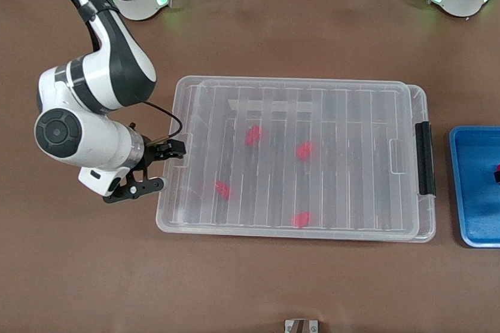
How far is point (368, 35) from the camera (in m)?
1.271
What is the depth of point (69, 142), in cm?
55.2
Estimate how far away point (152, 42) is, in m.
1.277
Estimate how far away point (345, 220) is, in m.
0.881
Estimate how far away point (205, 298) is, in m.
1.000
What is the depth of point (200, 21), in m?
1.298
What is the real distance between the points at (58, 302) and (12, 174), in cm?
39.2
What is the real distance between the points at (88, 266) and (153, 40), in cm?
70.4
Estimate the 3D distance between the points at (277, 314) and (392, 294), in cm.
29.2
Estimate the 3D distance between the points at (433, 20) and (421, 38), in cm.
8.3
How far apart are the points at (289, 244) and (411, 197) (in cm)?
35.1
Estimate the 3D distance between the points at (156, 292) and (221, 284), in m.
0.165
